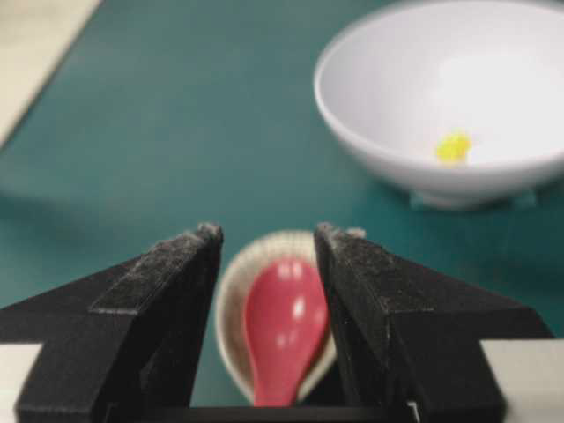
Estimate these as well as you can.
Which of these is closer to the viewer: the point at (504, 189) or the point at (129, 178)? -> The point at (504, 189) is in front.
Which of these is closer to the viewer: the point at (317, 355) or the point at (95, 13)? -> The point at (317, 355) is in front.
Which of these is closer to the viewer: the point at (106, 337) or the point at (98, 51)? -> The point at (106, 337) is in front.
